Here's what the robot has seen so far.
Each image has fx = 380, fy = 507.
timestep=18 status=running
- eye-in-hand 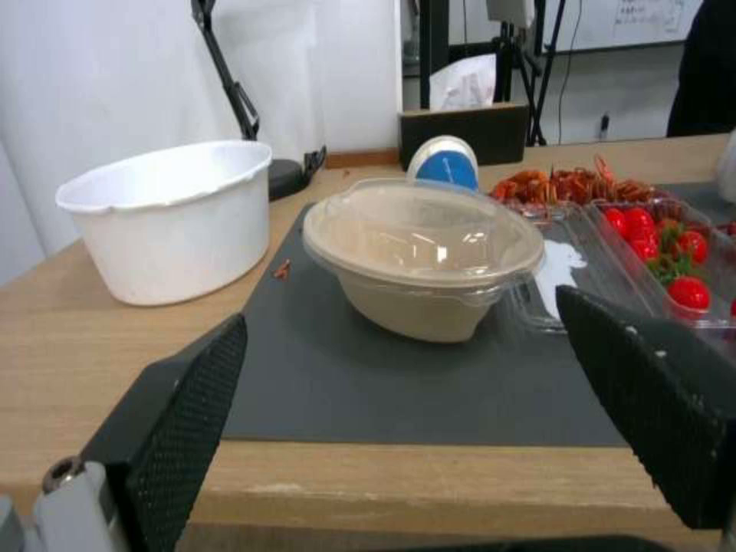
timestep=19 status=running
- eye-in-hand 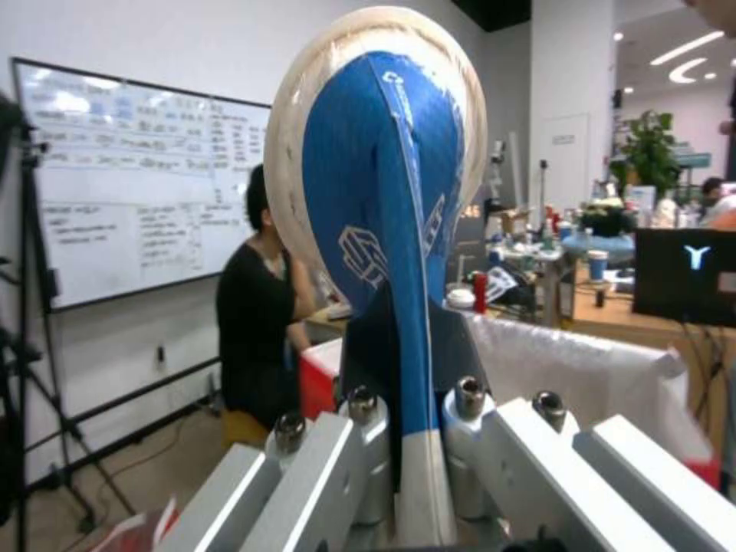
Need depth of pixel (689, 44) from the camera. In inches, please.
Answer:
193.2
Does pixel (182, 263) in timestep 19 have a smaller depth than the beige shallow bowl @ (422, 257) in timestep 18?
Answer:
No.
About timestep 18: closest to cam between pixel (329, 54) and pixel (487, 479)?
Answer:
pixel (487, 479)
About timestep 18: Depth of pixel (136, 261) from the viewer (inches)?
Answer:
14.5
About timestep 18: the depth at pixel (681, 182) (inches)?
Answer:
21.3
